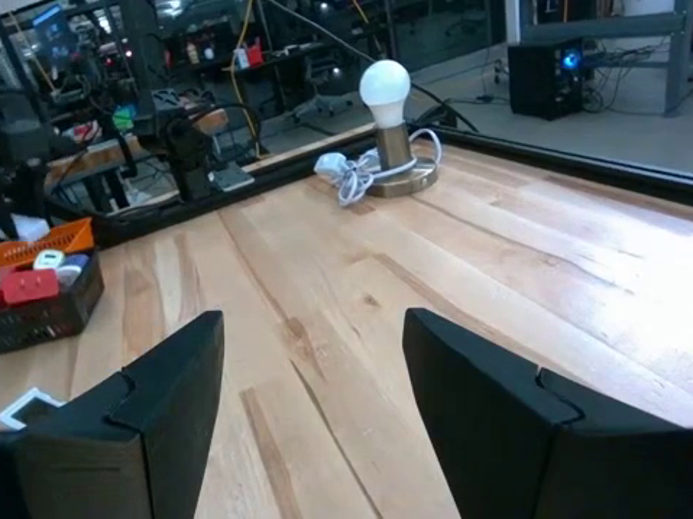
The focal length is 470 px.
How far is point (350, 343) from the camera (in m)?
0.354
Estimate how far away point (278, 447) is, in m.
0.285
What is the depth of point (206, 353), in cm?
8.8
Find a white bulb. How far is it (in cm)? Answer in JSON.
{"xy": [387, 78], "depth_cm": 57.3}
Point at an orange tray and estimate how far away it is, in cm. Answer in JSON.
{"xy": [68, 237], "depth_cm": 62.4}
